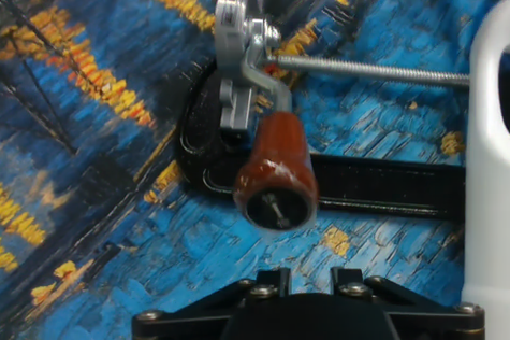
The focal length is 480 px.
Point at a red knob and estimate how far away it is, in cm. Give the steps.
Position in the image: (275, 188)
Edges: (241, 171), (311, 171)
Size in the image = 311 - 241 = 70 px
Actual size: about 3.4 cm
Depth = focal length * actual size / size in the image = 480 * 3.4 / 70 = 23.3 cm
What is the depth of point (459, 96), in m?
0.440
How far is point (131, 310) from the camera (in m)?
0.376
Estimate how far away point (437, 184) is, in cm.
39.5
